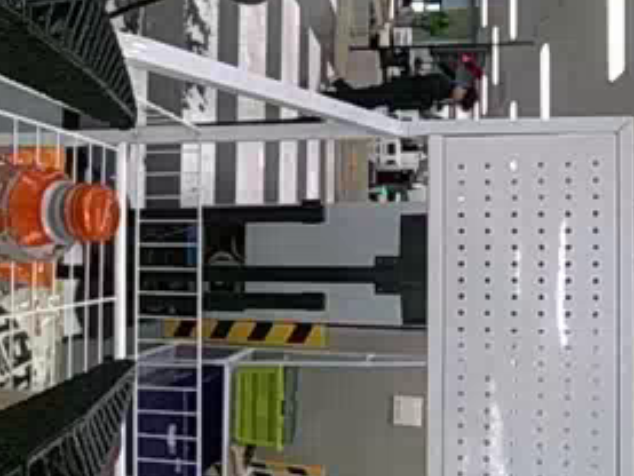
<question>I want to know how far the spot at 8,255 is from the camera.
Options: 1.3 metres | 0.6 metres | 2.5 metres | 0.3 metres</question>
<answer>0.3 metres</answer>
<question>Need depth of the spot at 211,165 from the camera.
Options: 2.6 metres | 0.8 metres | 1.8 metres | 1.2 metres</question>
<answer>2.6 metres</answer>
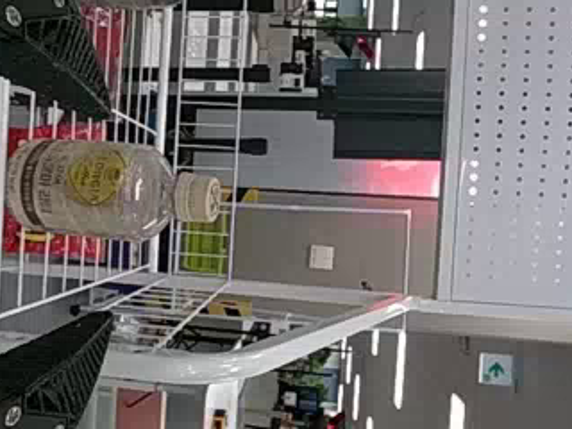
<question>I want to know how far the spot at 404,192 is from the camera.
Options: 2.1 metres | 4.3 metres</question>
<answer>2.1 metres</answer>
<question>Need depth of the spot at 424,34 from the camera.
Options: 8.9 metres | 3.6 metres | 5.6 metres</question>
<answer>5.6 metres</answer>
